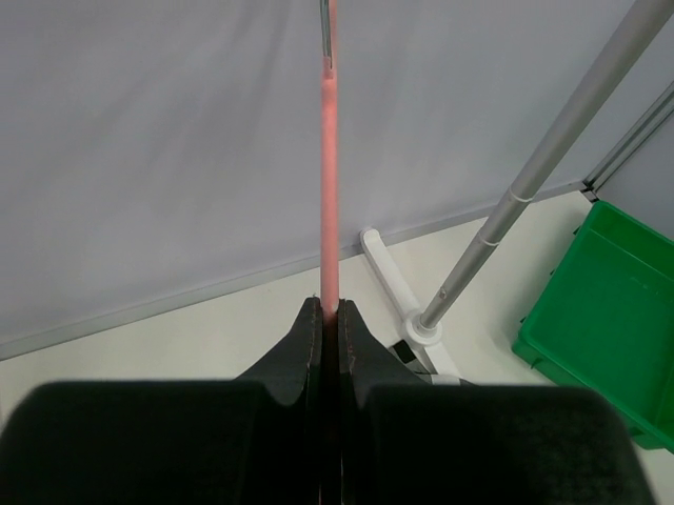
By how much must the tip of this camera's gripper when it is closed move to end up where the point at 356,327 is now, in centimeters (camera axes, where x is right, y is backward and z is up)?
(0.7, 3.9, 0.0)

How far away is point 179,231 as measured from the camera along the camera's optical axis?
19.41 inches

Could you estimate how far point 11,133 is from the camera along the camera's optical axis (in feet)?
1.037

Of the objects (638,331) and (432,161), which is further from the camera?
(638,331)

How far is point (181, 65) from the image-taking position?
0.328m

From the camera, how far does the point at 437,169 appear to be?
61.7cm

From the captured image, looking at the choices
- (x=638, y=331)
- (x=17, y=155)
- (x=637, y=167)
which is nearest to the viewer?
(x=17, y=155)

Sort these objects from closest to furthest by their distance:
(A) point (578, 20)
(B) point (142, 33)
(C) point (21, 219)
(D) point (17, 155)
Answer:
(B) point (142, 33)
(D) point (17, 155)
(C) point (21, 219)
(A) point (578, 20)

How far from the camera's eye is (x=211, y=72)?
34.2cm

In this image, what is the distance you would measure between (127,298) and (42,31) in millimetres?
368

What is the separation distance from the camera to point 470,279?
455mm

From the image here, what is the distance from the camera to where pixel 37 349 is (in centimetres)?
52.8

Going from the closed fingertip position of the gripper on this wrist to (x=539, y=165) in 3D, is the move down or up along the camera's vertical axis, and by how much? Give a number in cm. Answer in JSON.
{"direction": "up", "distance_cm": 8.9}

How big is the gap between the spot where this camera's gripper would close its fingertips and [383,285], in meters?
0.509

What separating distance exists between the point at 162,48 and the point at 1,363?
45.8 cm

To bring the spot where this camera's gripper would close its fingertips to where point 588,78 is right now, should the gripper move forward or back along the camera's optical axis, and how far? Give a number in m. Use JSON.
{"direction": "forward", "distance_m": 0.108}

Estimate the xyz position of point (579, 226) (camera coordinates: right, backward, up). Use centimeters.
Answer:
(45.4, -76.7, 5.6)

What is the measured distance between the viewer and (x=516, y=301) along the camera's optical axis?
2.216 feet

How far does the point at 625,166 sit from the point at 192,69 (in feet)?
2.826

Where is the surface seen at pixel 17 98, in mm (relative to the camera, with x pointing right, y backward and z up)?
(-236, -299, 116)

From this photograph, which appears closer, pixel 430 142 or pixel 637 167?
pixel 430 142

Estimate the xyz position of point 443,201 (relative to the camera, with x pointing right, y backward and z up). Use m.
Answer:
(0.182, -0.710, 0.095)

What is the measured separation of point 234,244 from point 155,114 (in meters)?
0.233

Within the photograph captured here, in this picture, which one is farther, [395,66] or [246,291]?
[246,291]

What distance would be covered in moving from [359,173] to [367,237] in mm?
152

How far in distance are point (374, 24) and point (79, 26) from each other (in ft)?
0.771

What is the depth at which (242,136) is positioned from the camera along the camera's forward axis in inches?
16.26
